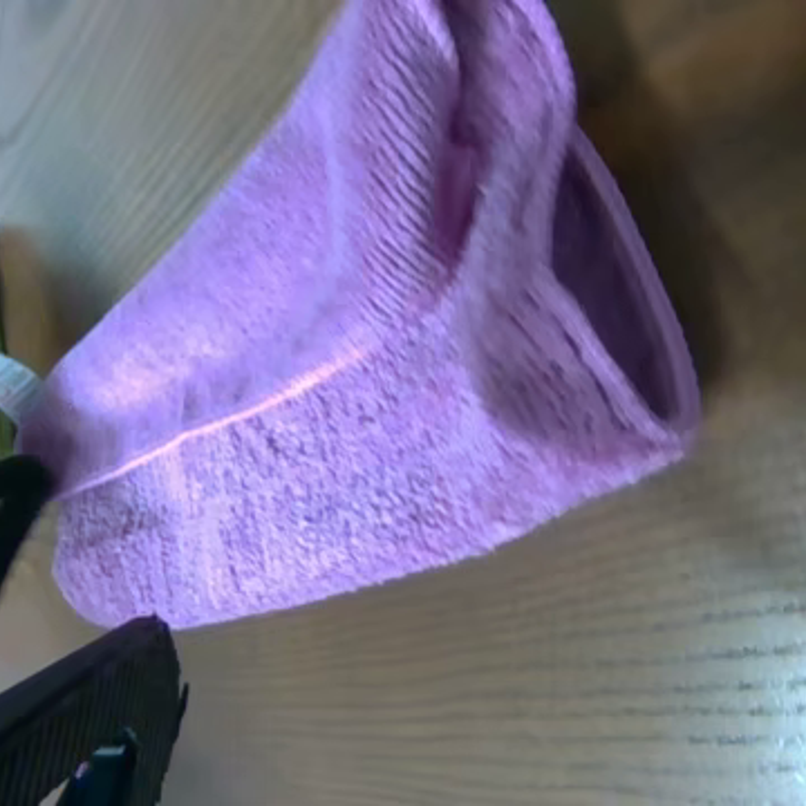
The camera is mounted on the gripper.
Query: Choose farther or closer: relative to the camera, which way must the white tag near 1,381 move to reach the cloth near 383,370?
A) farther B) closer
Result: B) closer
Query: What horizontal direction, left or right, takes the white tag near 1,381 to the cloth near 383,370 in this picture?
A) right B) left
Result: A) right
